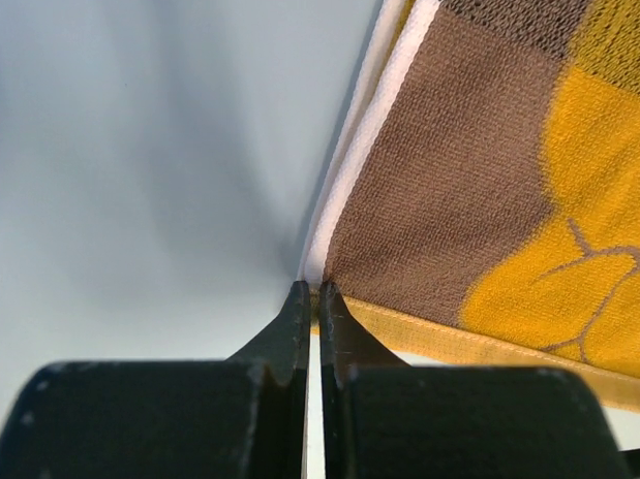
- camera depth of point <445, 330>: 16.4 cm
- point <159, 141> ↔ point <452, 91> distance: 9.1 cm
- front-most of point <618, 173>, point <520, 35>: point <520, 35>
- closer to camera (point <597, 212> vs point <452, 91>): point <452, 91>
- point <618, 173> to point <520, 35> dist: 6.1 cm
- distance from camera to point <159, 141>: 12.5 cm
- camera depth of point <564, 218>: 14.4 cm
